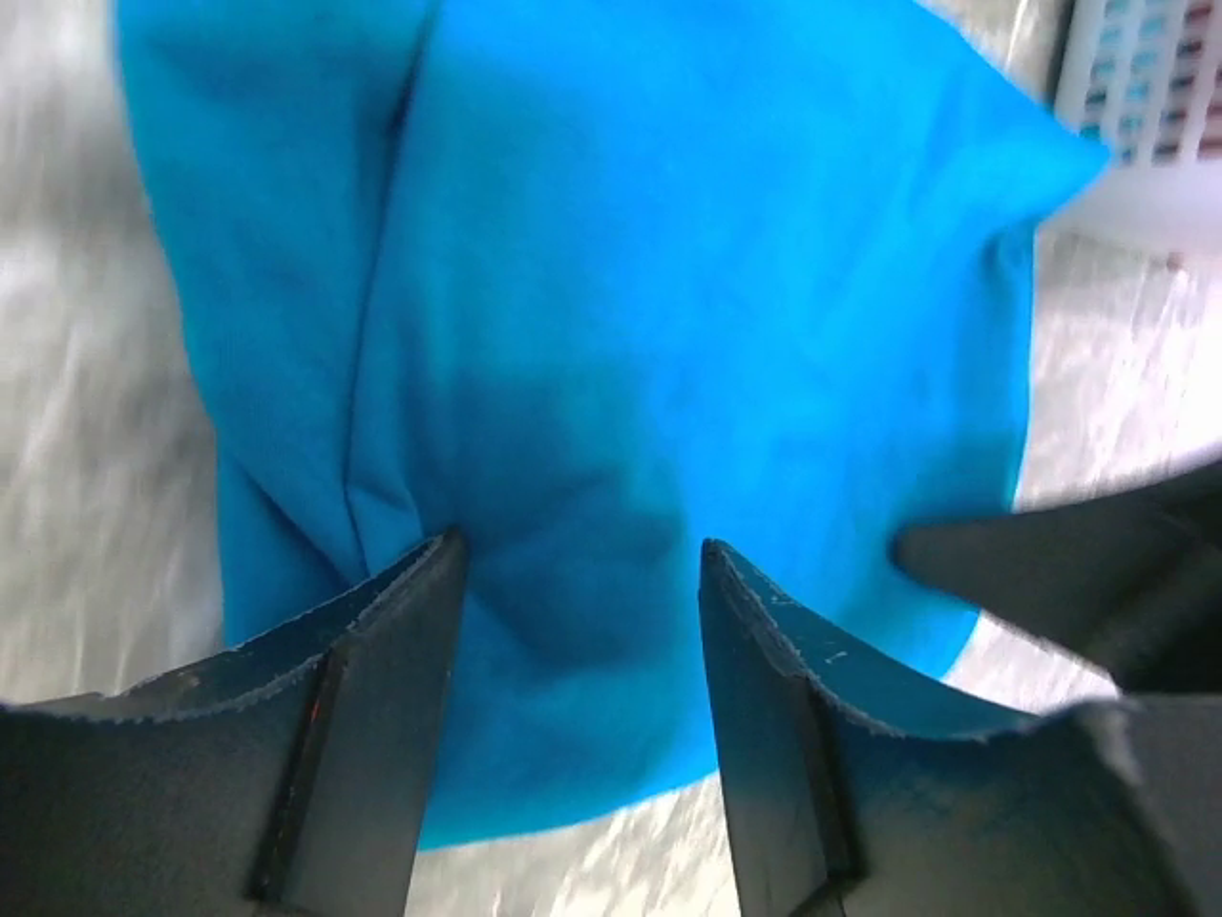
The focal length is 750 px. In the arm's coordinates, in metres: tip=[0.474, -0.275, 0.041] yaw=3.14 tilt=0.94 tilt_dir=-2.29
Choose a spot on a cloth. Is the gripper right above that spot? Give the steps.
Cloth: at (596, 285)
Spot straight below the gripper: (541, 537)
Error right in the picture: about 0.015 m
Error up in the picture: about 0.052 m
Picture right, in the arm's axes = (cos(yaw), sin(yaw)) = (cos(3.14), sin(3.14)) = (-1.000, 0.002)
Picture up, in the arm's axes = (-sin(yaw), cos(yaw)) = (-0.002, -1.000)
Move = error right * picture right + error up * picture up = 0.015 * (-1.000, 0.002) + 0.052 * (-0.002, -1.000) = (-0.015, -0.052) m
Target = tip + move = (0.474, -0.275) + (-0.015, -0.052) = (0.459, -0.327) m
Length of the move = sqrt((-0.015)^2 + (-0.052)^2) = 0.054 m
Lined up (within 0.02 m)? 0.054 >= 0.02, so no
